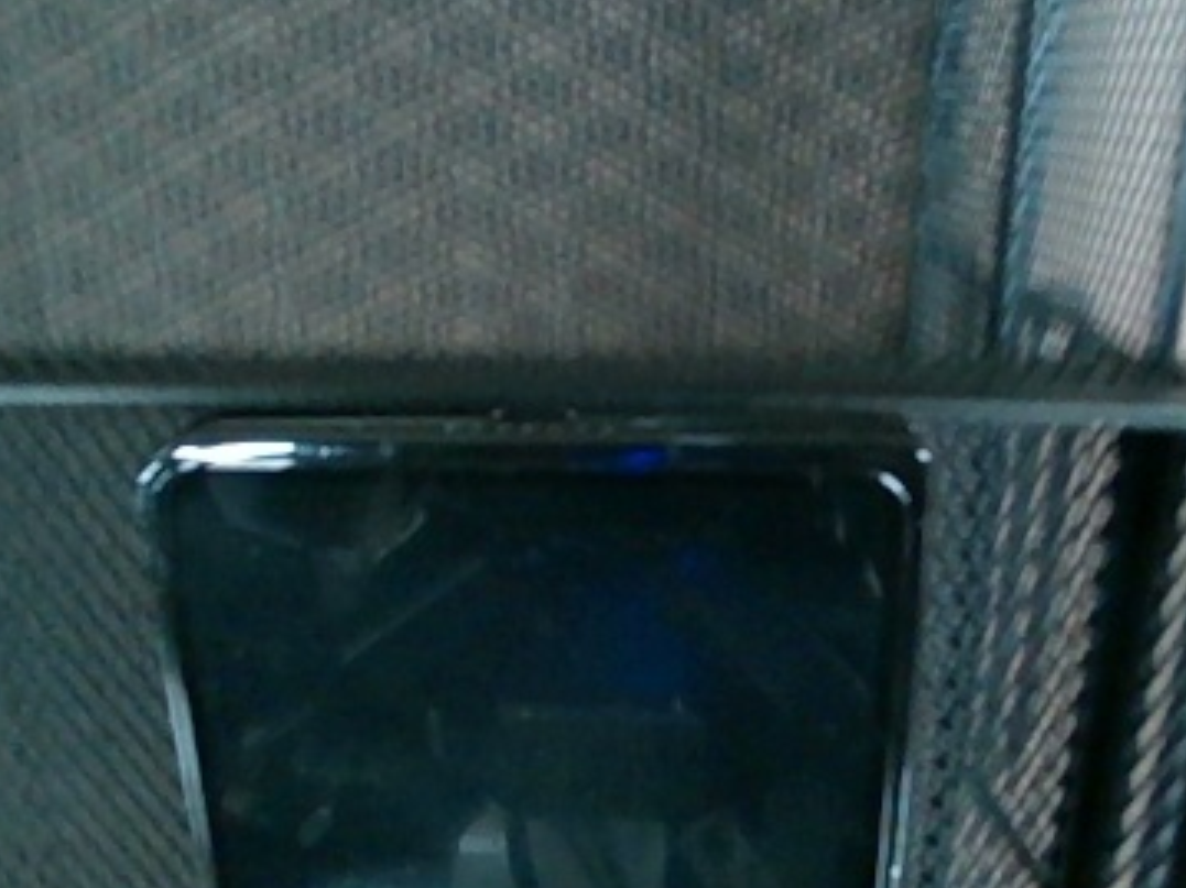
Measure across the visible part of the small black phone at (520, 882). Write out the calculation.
Physical span ≈ 7.3 cm
Opposite edges: (215, 885), (886, 880)
Span in pixels = √((886 - 215)² + (885 - 880)²) = 671 px
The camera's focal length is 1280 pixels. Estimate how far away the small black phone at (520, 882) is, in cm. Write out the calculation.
Depth = focal length · physical span / span in pixels = 1280 · 7.3 / 671 = 13.9 cm
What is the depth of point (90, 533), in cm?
28.0
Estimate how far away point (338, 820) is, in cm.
13.8
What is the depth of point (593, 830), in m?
0.137
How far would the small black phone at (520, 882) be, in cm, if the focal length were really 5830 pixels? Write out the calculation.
Depth = focal length · physical span / span in pixels = 5830 · 7.3 / 671 = 63.4 cm
